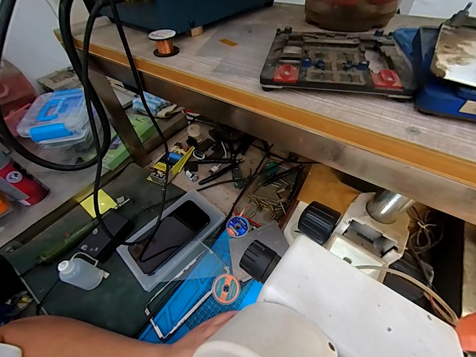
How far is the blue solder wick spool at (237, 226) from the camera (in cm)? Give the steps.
Edges: (225, 226), (249, 226)
Actual span ≈ 4.8 cm
Apparent span = 249 - 225 = 24 px
Focal length ≈ 210 px
Depth = focal length × actual span / apparent span = 210 × 4.8 / 24 = 42.0 cm
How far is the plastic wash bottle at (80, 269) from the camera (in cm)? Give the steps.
Edges: (71, 257), (97, 286)
Actual span ≈ 6.5 cm
Apparent span = √((97 - 71)² + (286 - 257)²) = 39 px
Depth = focal length × actual span / apparent span = 210 × 6.5 / 39 = 35.0 cm
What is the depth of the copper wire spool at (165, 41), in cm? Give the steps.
Edges: (161, 29), (166, 57)
Actual span ≈ 3.3 cm
Apparent span = √((166 - 161)² + (57 - 29)²) = 28 px
Depth = focal length × actual span / apparent span = 210 × 3.3 / 28 = 24.8 cm
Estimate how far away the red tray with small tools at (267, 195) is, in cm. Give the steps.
Edges: (288, 163), (251, 223)
Actual span ≈ 16.0 cm
Apparent span = √((288 - 251)² + (223 - 163)²) = 70 px
Depth = focal length × actual span / apparent span = 210 × 16.0 / 70 = 48.0 cm
